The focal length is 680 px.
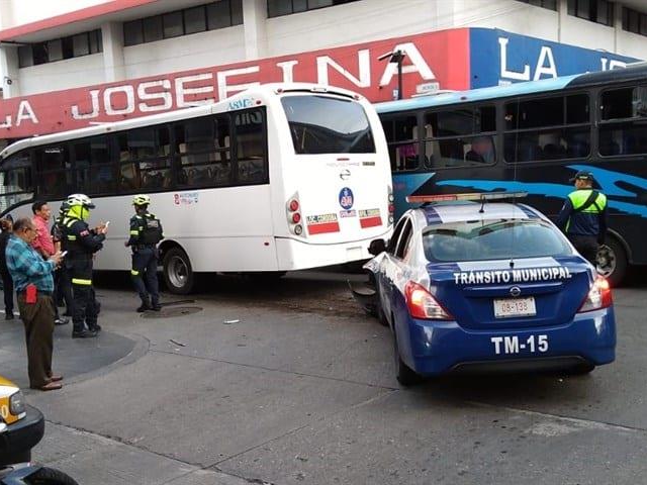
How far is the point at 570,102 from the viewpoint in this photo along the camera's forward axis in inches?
409

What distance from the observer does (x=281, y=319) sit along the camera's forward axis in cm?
948

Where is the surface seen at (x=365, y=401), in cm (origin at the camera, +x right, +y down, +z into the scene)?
(36, 136, 579)

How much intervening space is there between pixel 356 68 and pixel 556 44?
589cm

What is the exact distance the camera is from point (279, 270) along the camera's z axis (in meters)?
10.2

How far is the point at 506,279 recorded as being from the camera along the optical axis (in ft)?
17.1

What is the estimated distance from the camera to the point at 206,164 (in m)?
11.1

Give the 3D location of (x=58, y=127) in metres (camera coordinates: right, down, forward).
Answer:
(-9.91, -4.28, 25.15)

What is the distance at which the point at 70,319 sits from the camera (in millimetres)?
10345

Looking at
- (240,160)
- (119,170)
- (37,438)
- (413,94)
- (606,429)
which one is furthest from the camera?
(413,94)

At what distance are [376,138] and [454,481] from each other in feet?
25.5

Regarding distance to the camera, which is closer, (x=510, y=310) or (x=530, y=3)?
(x=510, y=310)

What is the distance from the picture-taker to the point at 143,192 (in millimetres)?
12165

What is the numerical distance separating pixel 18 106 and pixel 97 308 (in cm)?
1996

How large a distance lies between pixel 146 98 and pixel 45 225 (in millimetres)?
13488

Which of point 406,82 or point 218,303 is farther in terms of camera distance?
point 406,82

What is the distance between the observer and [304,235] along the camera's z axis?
32.8 feet

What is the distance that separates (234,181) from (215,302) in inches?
81.2

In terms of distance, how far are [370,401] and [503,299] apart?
4.77ft

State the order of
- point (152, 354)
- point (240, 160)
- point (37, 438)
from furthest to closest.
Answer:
point (240, 160), point (152, 354), point (37, 438)

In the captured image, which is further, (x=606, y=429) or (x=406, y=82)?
(x=406, y=82)

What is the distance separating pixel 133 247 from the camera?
10.4 m

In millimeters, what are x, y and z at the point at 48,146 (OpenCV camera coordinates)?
(-5728, -2008, 14003)
